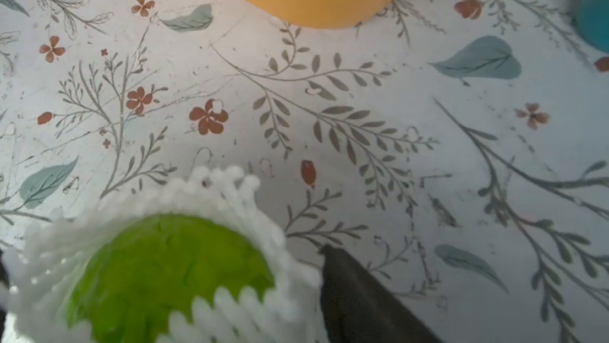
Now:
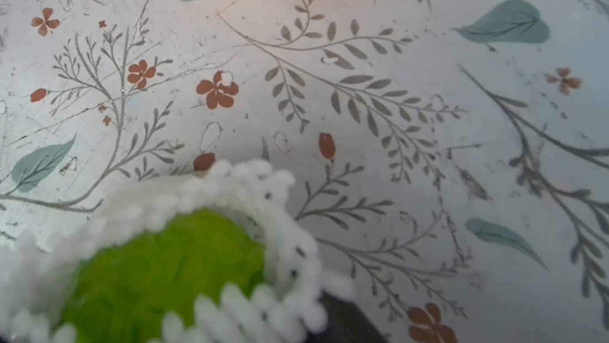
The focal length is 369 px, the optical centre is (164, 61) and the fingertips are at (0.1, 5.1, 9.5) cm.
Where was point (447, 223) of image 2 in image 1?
[418, 248]
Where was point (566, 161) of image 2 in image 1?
[531, 192]
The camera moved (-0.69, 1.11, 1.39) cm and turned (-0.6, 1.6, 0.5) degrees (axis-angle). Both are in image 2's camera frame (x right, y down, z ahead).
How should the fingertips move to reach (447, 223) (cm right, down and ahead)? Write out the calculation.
Same point in image 1: (418, 248)
Lens distortion: small
Without the rotation = (418, 248) rotated by (0.6, -1.6, -0.5) degrees = (403, 238)
Parallax in x = 403 - 447 = -44 px
Pixels from centre = 403 - 164 = 239 px
Depth = (focal length · move right - pixels from centre · move ahead) / parallax = (369 · (-0.69) - 239 · 1.39) / (-44) = (-254.61 - 332.21) / (-44) = -586.82 / (-44) = 13.3 cm
Right of the camera ≈ 10.2 cm
Down from the camera ≈ 5.4 cm
Offset = (right, down, depth) - fingertips = (10.2, 5.4, 13.3) - (0.1, 5.1, 9.5) = (10.1, 0.3, 3.8) cm
Between the fingers? no
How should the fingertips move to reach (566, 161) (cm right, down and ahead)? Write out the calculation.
Same point in image 1: (531, 192)
Lens distortion: small
Without the rotation = (531, 192) rotated by (0.6, -1.6, -0.5) degrees = (511, 181)
Parallax in x = 511 - 566 = -55 px
Pixels from centre = 511 - 164 = 347 px
Depth = (focal length · move right - pixels from centre · move ahead) / parallax = (369 · (-0.69) - 347 · 1.39) / (-55) = (-254.61 - 482.33) / (-55) = -736.94 / (-55) = 13.4 cm
Right of the camera ≈ 14.6 cm
Down from the camera ≈ 3.4 cm
Offset = (right, down, depth) - fingertips = (14.6, 3.4, 13.4) - (0.1, 5.1, 9.5) = (14.5, -1.7, 3.9) cm
Between the fingers? no
